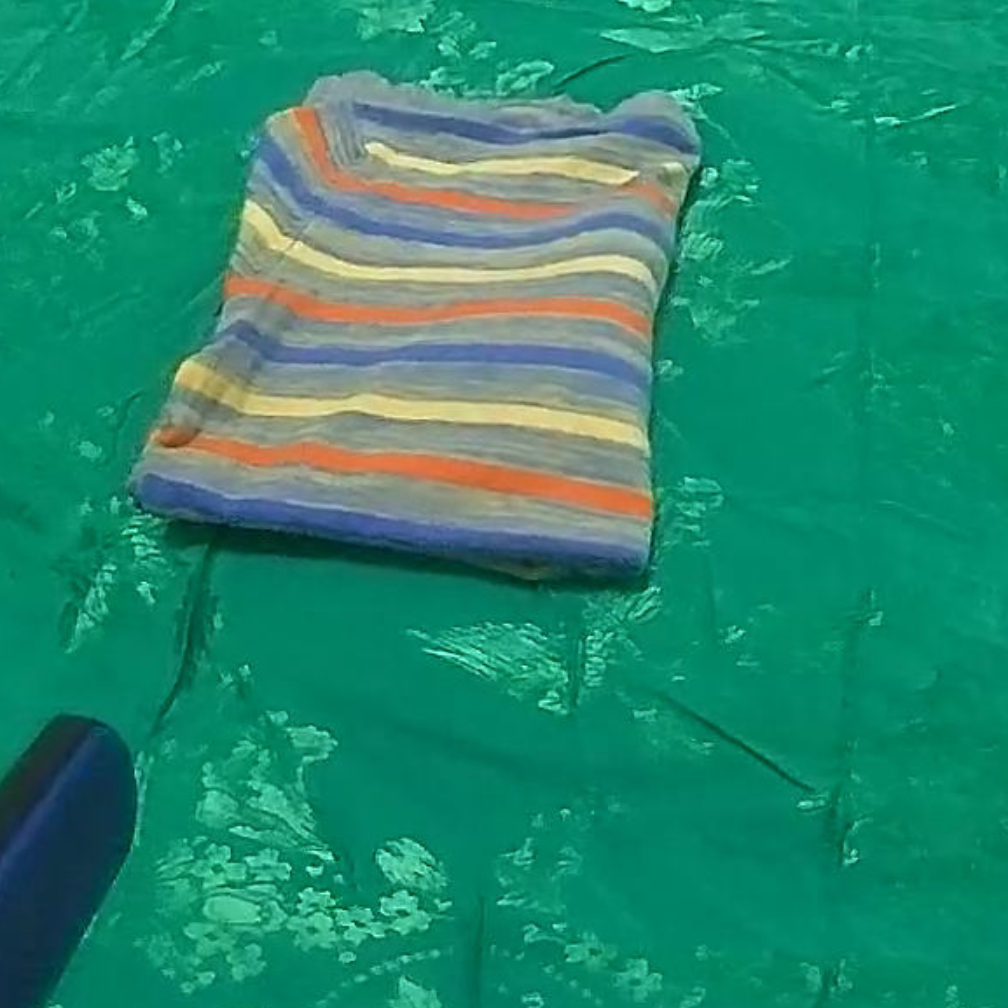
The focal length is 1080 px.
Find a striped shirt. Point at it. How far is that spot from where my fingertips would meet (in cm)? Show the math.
Where the fingertips would meet: at (592, 702), depth ≈ 12.9 cm
Striped shirt: at (437, 352), depth ≈ 44.0 cm
Ahead = object depth − fingertip depth = 44.0 − 12.9 = 31.1 cm
Right of the fingertips ≈ -6.1 cm
Down from the fingertips ≈ -5.8 cm
Straight-line distance = √(ahead² + right² + down²) = √(31.1² + (-6.1)² + (-5.8)²) = 32.2 cm
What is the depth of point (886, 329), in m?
0.50
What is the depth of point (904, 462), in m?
0.45
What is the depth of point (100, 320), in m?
0.47
